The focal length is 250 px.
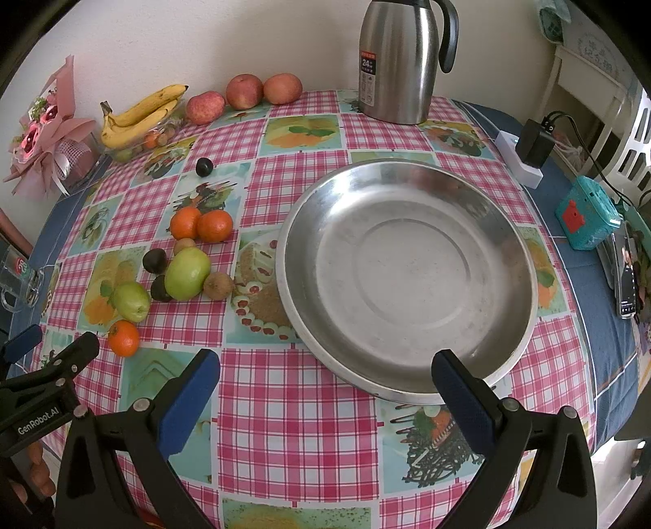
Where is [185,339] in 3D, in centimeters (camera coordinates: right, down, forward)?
(-12.5, 5.3, 19.6)

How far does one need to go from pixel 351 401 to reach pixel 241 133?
15.76 inches

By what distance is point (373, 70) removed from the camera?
27.0 centimetres

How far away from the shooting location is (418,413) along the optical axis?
15.9 centimetres

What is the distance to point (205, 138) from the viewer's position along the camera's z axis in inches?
13.65

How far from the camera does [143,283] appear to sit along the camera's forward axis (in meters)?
0.226

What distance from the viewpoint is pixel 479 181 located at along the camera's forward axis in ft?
0.879

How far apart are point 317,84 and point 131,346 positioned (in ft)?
1.789

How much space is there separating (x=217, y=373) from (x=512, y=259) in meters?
0.257

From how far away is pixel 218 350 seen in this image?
19.1 cm

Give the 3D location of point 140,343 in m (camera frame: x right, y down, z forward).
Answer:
(-0.183, 0.064, 0.193)

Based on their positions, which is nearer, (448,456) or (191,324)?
(448,456)

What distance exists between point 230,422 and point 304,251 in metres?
0.156

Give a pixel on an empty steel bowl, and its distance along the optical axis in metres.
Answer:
(407, 276), 0.213 metres

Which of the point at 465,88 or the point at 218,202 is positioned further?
the point at 465,88

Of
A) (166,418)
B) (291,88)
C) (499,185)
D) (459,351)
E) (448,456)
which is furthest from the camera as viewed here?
(291,88)

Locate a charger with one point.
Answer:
(532,142)

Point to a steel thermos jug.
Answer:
[400,60]

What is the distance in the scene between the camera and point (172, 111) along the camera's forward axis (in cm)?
34.2

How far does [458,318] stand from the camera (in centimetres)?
19.2
